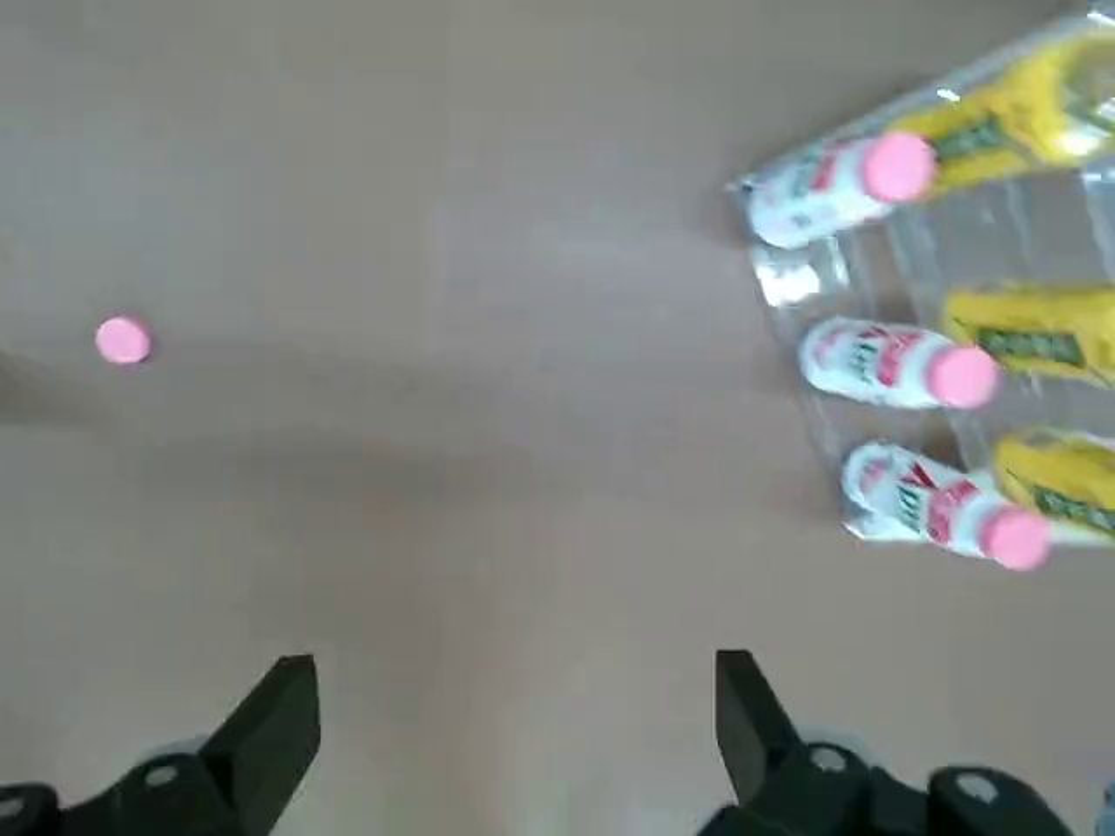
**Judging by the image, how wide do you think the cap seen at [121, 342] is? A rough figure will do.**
Roughly 0.05 m.

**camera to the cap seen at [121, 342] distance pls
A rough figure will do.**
Roughly 0.59 m.

